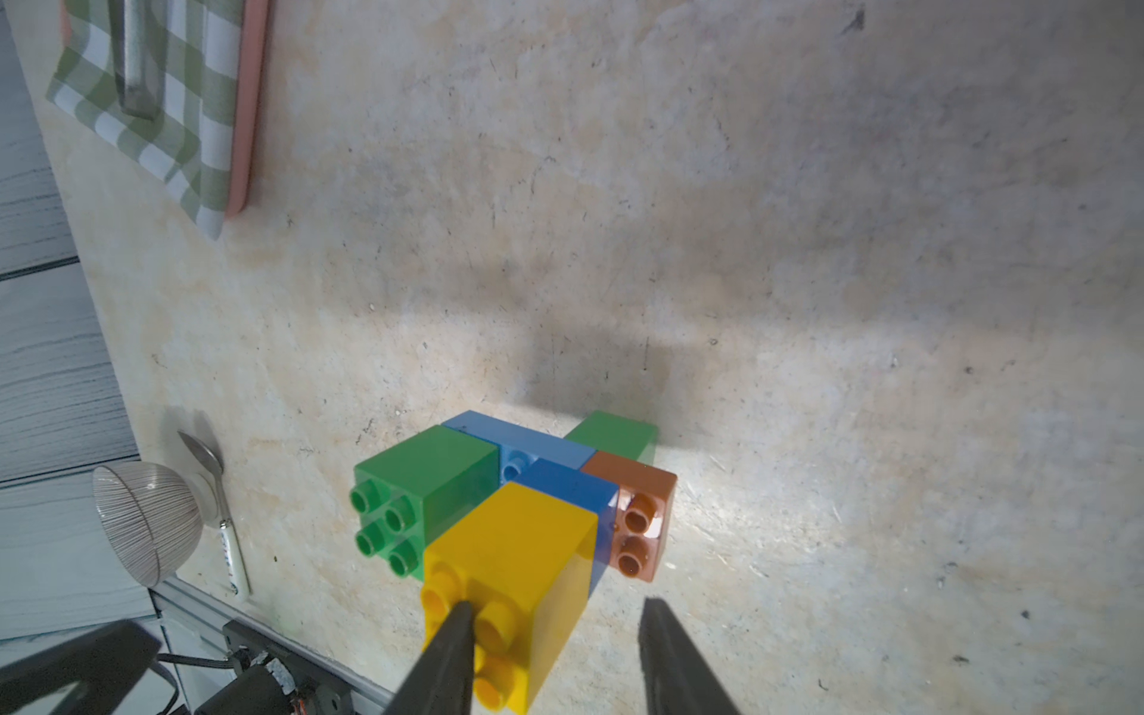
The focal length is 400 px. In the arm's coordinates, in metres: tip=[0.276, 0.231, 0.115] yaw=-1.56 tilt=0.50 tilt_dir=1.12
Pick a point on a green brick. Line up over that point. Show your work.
Green brick: pixel (617, 435)
Going straight down, the gripper lands at: (568, 608)
Offset right in the image ~ -0.017 m (as if seen from straight overhead; perspective puts the point's pixel right of the landing spot)
Offset up in the image ~ 0.009 m
Image right, in the arm's axes = (cos(yaw), sin(yaw)) = (cos(-1.56), sin(-1.56)) = (0.011, -1.000)
Image up, in the arm's axes = (-sin(yaw), cos(yaw)) = (1.000, 0.011)
Move = offset right * image right + offset up * image up = -0.017 * (0.011, -1.000) + 0.009 * (1.000, 0.011) = (0.009, 0.017) m
Goal = tip + move = (0.276, 0.231) + (0.009, 0.017) = (0.285, 0.248) m
Distance to move = sqrt(0.009**2 + 0.017**2) = 0.019 m
Lined up before the move (within 0.02 m)? 0.019 < 0.02, so yes
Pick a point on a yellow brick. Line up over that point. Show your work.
Yellow brick: pixel (510, 562)
Going straight down, the gripper lands at: (568, 608)
Offset right in the image ~ -0.011 m
Offset up in the image ~ 0.014 m
Image right, in the arm's axes = (cos(yaw), sin(yaw)) = (cos(-1.56), sin(-1.56)) = (0.011, -1.000)
Image up, in the arm's axes = (-sin(yaw), cos(yaw)) = (1.000, 0.011)
Move = offset right * image right + offset up * image up = -0.011 * (0.011, -1.000) + 0.014 * (1.000, 0.011) = (0.014, 0.011) m
Goal = tip + move = (0.276, 0.231) + (0.014, 0.011) = (0.290, 0.242) m
Distance to move = sqrt(0.014**2 + 0.011**2) = 0.018 m
Lined up before the move (within 0.02 m)? 0.018 < 0.02, so yes
